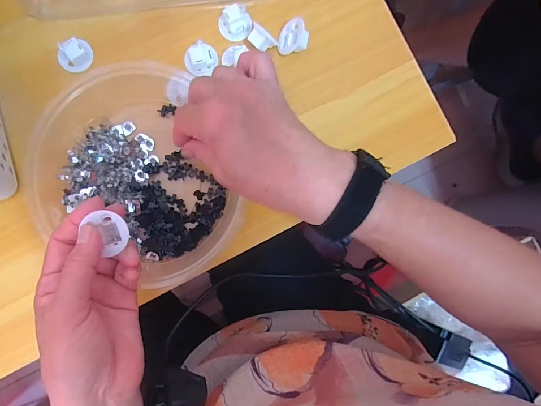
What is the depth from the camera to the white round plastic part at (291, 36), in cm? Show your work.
Edges: (293, 18), (293, 53)
Actual span across the line of sight: about 3.4 cm
Apparent span = 53 - 18 = 35 px
Focal length: about 320 px
Depth = focal length * actual span / apparent span = 320 * 3.4 / 35 = 31.1 cm
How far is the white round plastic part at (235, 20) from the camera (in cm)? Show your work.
Edges: (235, 3), (235, 42)
Actual span across the line of sight: about 3.8 cm
Apparent span = 42 - 3 = 39 px
Depth = focal length * actual span / apparent span = 320 * 3.8 / 39 = 31.2 cm
